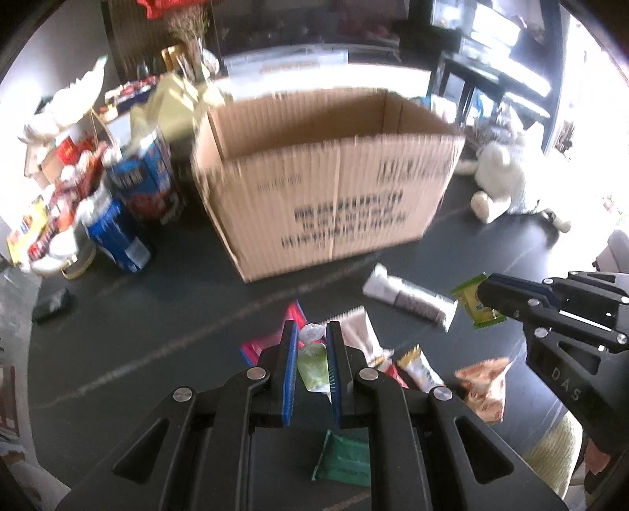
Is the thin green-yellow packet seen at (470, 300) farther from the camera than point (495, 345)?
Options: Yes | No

No

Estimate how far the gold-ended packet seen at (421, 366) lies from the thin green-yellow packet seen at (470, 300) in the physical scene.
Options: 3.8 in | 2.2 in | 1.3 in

3.8 in

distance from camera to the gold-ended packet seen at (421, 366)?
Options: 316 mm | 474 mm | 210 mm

210 mm

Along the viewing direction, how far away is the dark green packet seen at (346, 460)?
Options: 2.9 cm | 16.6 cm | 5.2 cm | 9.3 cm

16.6 cm

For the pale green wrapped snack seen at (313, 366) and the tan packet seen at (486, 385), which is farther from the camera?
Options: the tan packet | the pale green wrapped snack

the tan packet

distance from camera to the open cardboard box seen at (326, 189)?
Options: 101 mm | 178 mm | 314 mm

178 mm

